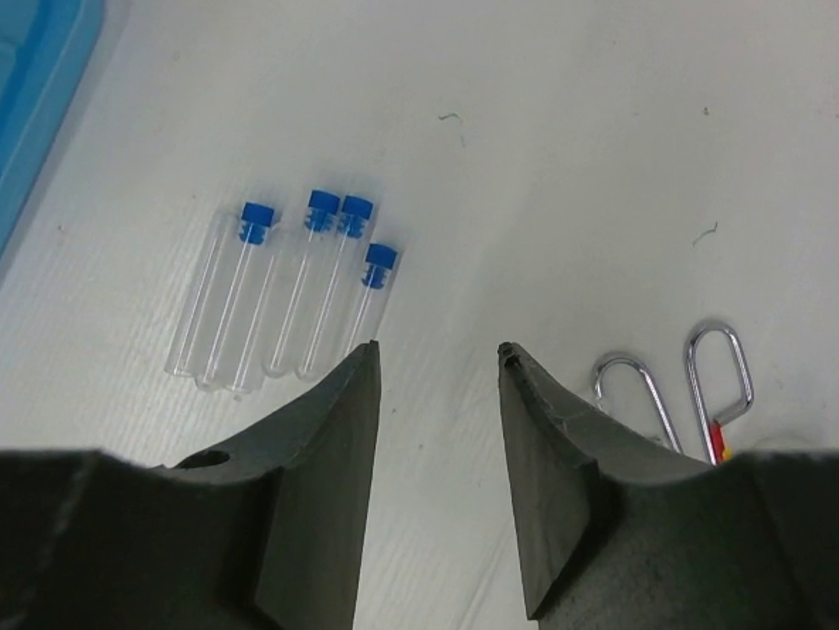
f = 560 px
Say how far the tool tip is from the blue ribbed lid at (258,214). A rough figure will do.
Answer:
13 centimetres
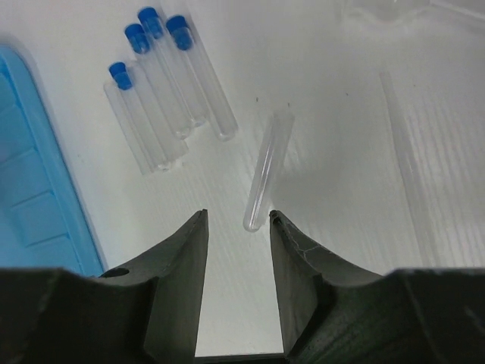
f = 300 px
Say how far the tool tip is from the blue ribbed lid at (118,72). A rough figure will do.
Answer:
14 centimetres
